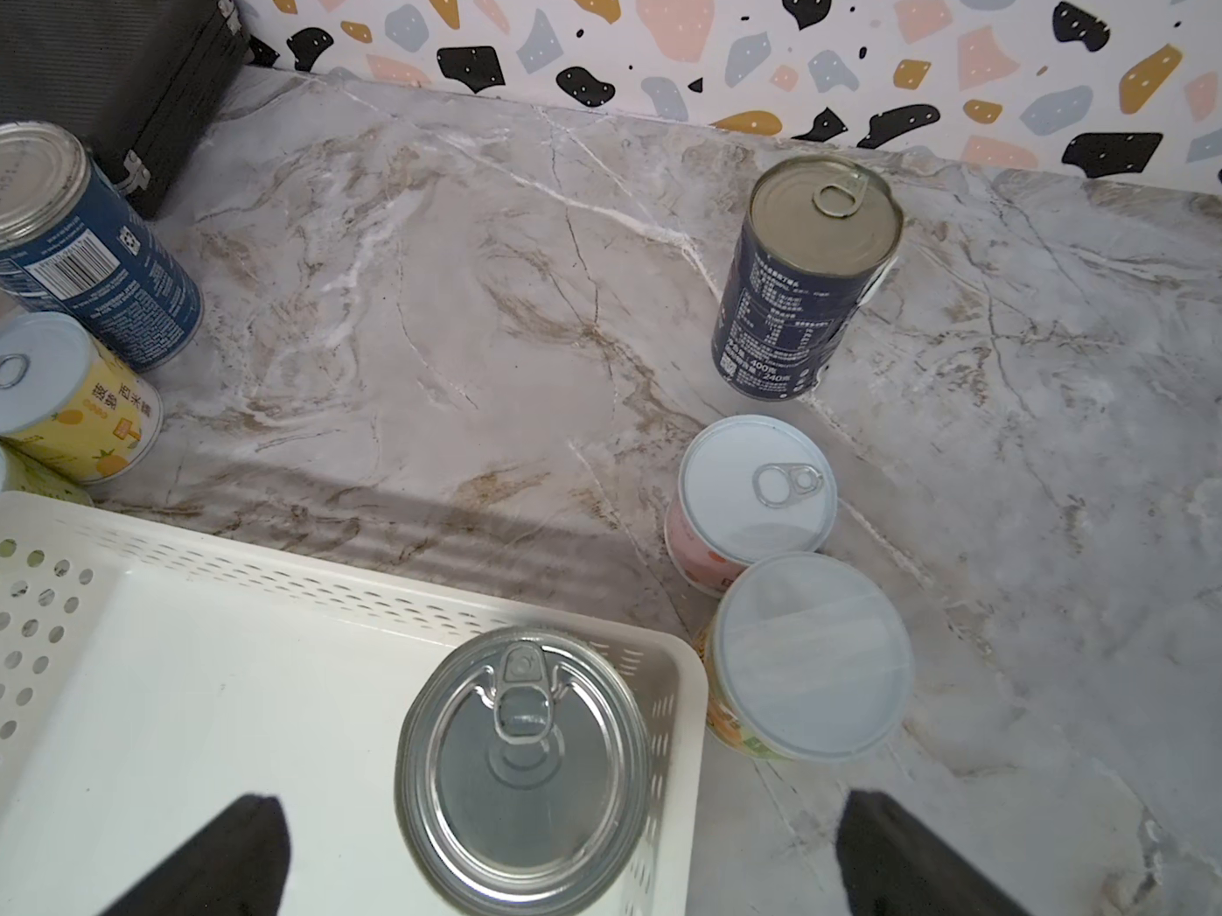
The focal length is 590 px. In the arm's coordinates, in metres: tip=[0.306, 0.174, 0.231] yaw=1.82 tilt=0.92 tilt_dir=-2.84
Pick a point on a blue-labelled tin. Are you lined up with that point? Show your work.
Blue-labelled tin: pixel (523, 777)
Spot straight below the gripper: (590, 812)
Offset right in the image ≈ -0.022 m
Offset up in the image ≈ 0.009 m
Image right, in the arm's axes = (cos(yaw), sin(yaw)) = (cos(1.82), sin(1.82)) = (-0.247, 0.969)
Image up, in the arm's axes = (-sin(yaw), cos(yaw)) = (-0.969, -0.247)
Move = offset right × image right + offset up × image up = -0.022 × (-0.247, 0.969) + 0.009 × (-0.969, -0.247) = (-0.003, -0.024) m
New position = tip + move = (0.306, 0.174) + (-0.003, -0.024) = (0.303, 0.150) m
Distance to move = √((-0.003)² + (-0.024)²) = 0.024 m
Lined up (within 0.02 m)? 0.024 ≥ 0.02, so no
